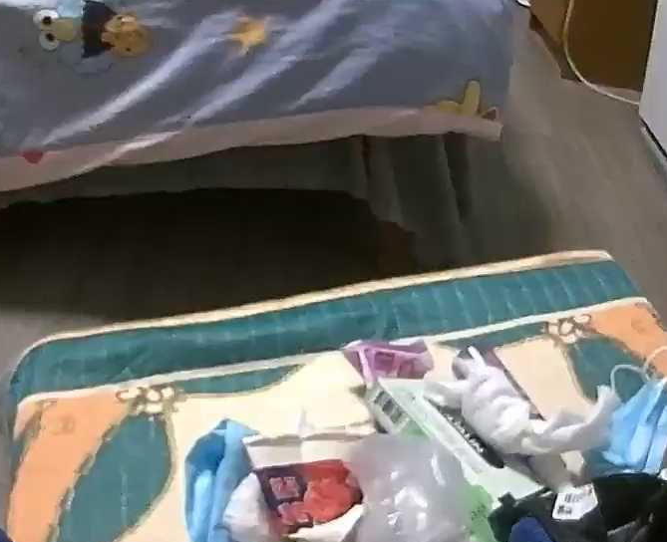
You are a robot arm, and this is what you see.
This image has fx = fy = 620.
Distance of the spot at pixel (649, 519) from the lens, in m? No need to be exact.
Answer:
0.23 m
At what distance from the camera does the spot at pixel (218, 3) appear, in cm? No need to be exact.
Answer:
63 cm
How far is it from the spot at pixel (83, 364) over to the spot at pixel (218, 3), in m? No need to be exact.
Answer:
0.42 m
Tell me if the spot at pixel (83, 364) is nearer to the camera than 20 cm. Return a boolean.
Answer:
false
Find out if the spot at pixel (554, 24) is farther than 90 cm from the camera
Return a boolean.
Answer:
true
